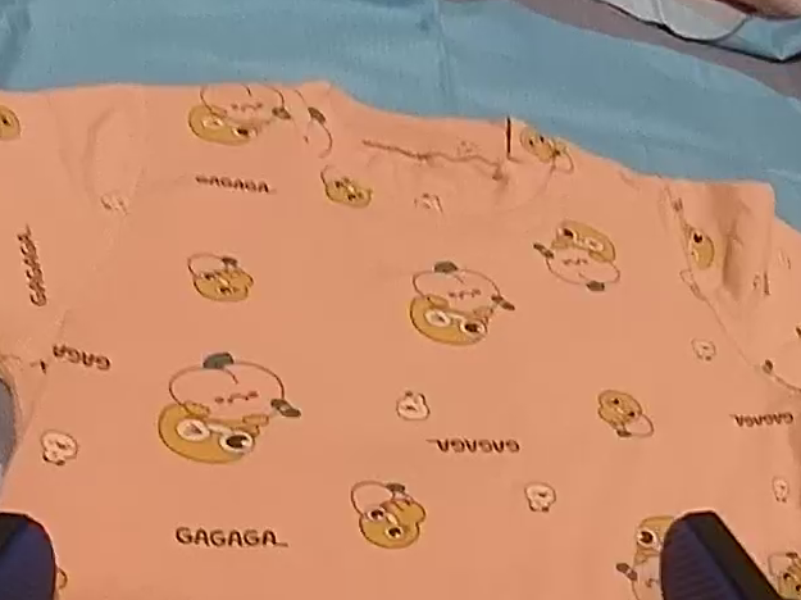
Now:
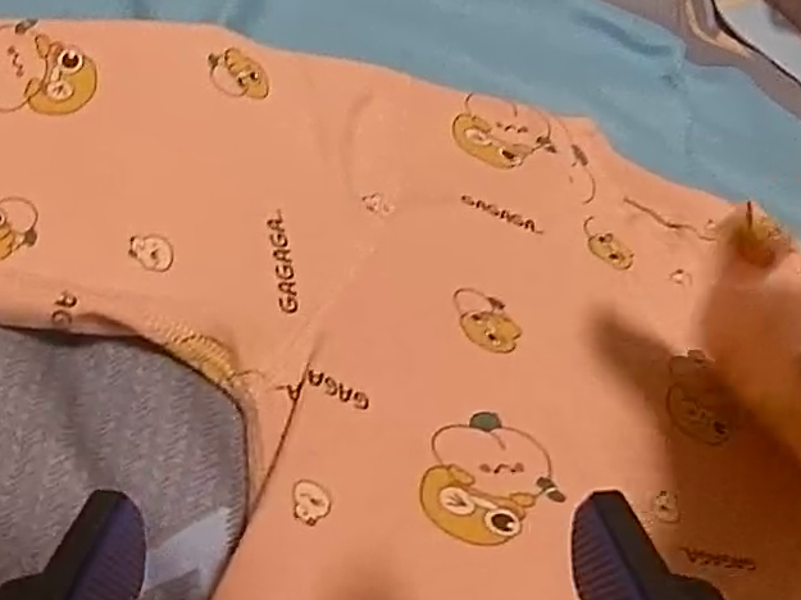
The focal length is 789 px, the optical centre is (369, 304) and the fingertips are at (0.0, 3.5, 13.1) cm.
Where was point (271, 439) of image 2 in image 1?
[26, 404]
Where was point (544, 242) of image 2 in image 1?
[276, 200]
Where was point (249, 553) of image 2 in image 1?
[8, 493]
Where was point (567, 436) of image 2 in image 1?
[300, 360]
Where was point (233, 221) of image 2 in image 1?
out of view
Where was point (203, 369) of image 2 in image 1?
out of view
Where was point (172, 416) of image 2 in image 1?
out of view
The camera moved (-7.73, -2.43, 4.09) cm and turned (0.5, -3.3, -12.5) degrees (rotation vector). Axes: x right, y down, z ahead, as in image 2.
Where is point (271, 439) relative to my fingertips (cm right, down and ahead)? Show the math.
Match in image 1: (26, 404)
Lens distortion: too large to triangulate
Depth by eye ≈ 20.7 cm
Right of the camera = (x − centre x) × depth ÷ focal length = (271 − 369) × 20.7 ÷ 789 = -2.6 cm
Down from the camera = (y − centre y) × depth ÷ focal length = (439 − 304) × 20.7 ÷ 789 = 3.5 cm
From the fingertips = (right, down, depth) − fingertips = (-2.6, 3.5, 20.7) − (0.0, 3.5, 13.1) = (-2.6, 0.0, 7.6) cm
Between the fingers? no
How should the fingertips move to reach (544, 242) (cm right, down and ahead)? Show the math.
Match in image 1: (276, 200)
Lens distortion: small
Corrected for the turn = (276, 200) rotated by (-0.5, 3.3, 12.5) degrees = (345, 195)
Disparity in x = 345 − 544 = -199 px
Pixels from centre = 345 − 369 = -24 px
Depth = (focal length × move right − pixels from centre × move ahead) ÷ disparity = (789 × (-7.73) − (-24) × 4.09) ÷ (-199) = (-6098.97 − (-98.16)) ÷ (-199) = -6000.81 ÷ (-199) = 30.2 cm
Right of the camera = (x − centre x) × depth ÷ focal length = (544 − 369) × 30.2 ÷ 789 = 6.7 cm
Down from the camera = (y − centre y) × depth ÷ focal length = (242 − 304) × 30.2 ÷ 789 = -2.4 cm
From the fingertips = (right, down, depth) − fingertips = (6.7, -2.4, 30.2) − (0.0, 3.5, 13.1) = (6.7, -5.9, 17.1) cm
Between the fingers? no
